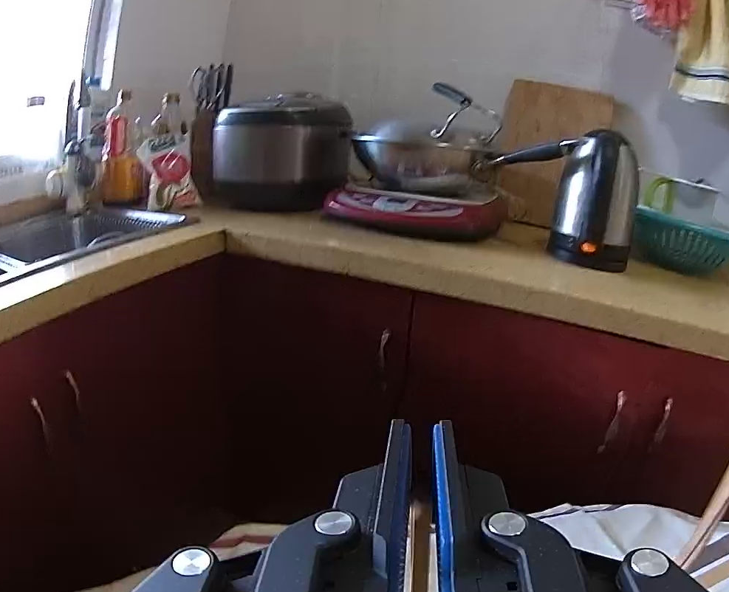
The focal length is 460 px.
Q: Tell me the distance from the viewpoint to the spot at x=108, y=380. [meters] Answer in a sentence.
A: The spot at x=108, y=380 appears at a camera distance of 0.583 metres.
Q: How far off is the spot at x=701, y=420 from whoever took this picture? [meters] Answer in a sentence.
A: The spot at x=701, y=420 lies at roughly 0.514 metres from the camera.
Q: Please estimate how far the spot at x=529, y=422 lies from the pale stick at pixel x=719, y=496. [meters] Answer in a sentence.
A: From the spot at x=529, y=422 to the pale stick at pixel x=719, y=496 it is 0.459 metres.
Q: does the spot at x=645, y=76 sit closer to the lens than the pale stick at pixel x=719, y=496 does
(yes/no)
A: no
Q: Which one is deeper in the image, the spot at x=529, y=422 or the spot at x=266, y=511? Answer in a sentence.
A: Comparing the spot at x=266, y=511 with the spot at x=529, y=422, the object at greater depth is the spot at x=266, y=511.
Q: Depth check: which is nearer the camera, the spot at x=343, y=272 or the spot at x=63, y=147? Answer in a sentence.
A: Checking the spot at x=343, y=272 against the spot at x=63, y=147, the one with less depth is the spot at x=343, y=272.
